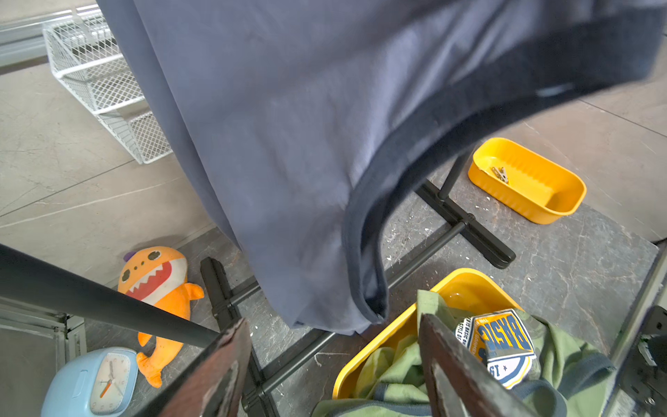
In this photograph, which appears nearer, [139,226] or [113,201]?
[113,201]

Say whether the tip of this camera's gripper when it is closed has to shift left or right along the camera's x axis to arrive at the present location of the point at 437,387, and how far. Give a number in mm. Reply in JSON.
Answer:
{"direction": "right", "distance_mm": 34}

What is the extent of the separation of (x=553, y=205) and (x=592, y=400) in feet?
1.438

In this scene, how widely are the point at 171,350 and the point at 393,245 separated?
483 millimetres

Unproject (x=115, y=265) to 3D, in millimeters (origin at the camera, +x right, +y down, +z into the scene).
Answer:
(-490, 140, 525)

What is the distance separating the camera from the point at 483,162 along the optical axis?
0.707 m

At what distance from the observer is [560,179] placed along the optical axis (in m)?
0.623

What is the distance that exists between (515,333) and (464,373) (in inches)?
15.09

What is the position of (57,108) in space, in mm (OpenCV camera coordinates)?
(-389, -118, 328)

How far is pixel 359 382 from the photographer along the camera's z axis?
14.66 inches

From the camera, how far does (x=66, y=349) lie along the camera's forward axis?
466 mm

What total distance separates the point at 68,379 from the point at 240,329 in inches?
19.23

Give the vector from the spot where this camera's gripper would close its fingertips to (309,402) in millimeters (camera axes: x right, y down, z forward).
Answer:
(-40, 273, 301)

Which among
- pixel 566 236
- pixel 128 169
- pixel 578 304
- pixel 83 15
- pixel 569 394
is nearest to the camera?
pixel 83 15

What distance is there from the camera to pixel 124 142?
303mm

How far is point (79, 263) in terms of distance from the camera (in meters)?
0.475

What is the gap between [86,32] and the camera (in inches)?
11.44

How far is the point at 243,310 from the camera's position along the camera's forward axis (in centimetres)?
48.3

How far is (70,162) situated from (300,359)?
19.05 inches

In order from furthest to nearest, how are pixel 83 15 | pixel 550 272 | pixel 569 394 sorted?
pixel 550 272 → pixel 569 394 → pixel 83 15

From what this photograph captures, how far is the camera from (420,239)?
0.565 meters

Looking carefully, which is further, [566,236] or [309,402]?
[566,236]

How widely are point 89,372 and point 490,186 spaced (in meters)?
0.886

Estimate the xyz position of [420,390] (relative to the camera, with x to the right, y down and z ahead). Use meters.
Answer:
(0.124, 0.253, 0.329)

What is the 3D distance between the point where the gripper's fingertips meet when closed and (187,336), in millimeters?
280

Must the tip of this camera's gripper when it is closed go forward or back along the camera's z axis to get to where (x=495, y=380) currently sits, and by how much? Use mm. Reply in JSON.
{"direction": "back", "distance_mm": 35}

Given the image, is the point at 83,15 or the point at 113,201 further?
the point at 113,201
